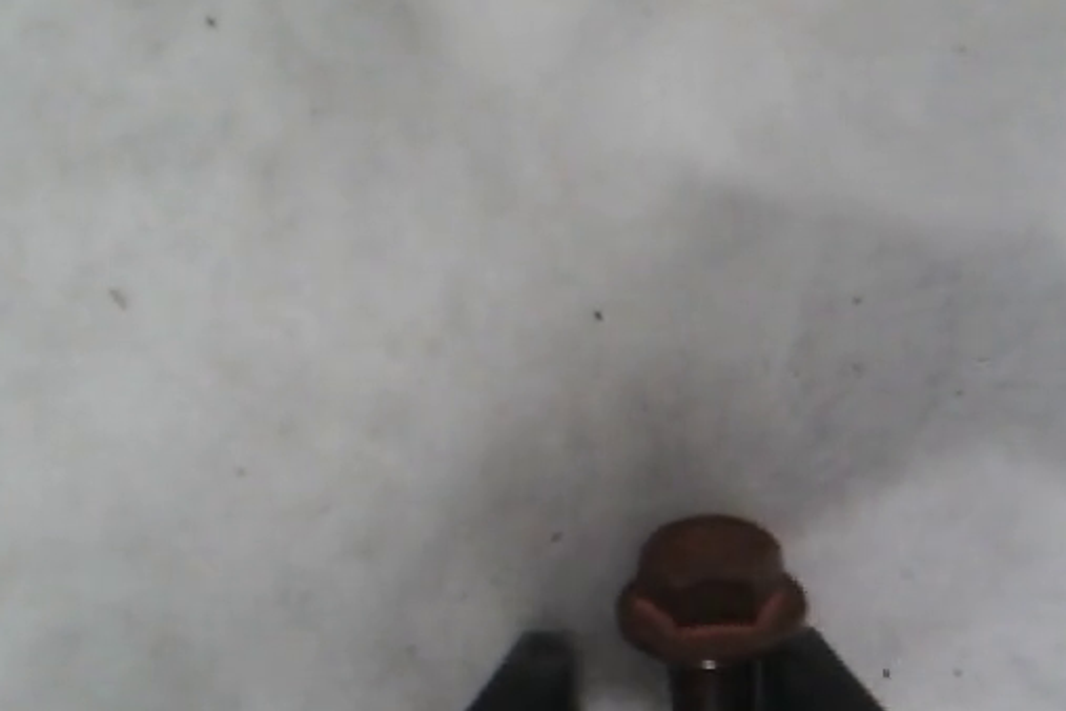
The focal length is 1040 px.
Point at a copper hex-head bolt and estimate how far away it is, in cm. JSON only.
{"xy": [709, 600], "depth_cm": 11.1}
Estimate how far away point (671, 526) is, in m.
0.118
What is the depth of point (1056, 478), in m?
0.131
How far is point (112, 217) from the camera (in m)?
0.099
